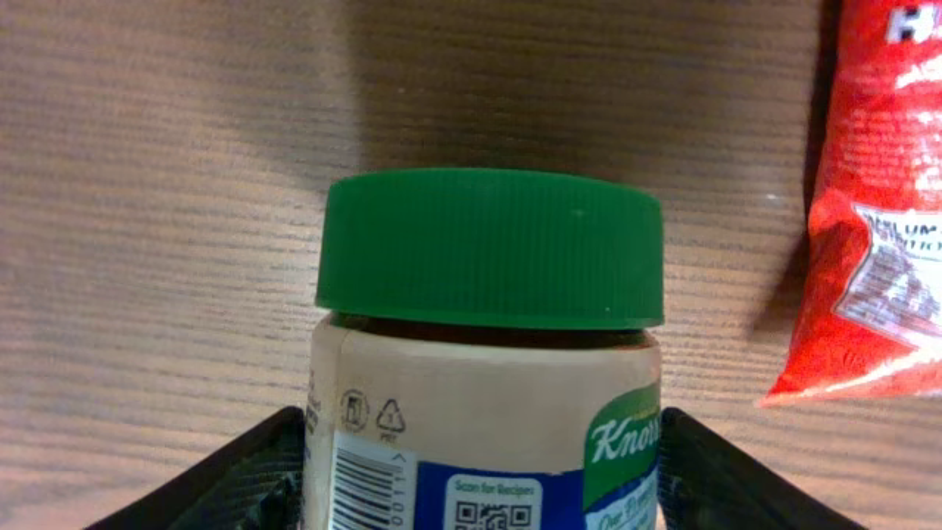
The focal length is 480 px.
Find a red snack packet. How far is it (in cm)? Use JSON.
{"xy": [883, 208], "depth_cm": 10.1}
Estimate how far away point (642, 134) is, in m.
0.121
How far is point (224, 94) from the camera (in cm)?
12.0
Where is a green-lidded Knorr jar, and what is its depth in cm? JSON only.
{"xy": [486, 354], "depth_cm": 6.6}
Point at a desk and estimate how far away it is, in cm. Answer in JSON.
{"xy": [149, 177], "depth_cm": 12.7}
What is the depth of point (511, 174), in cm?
6.8
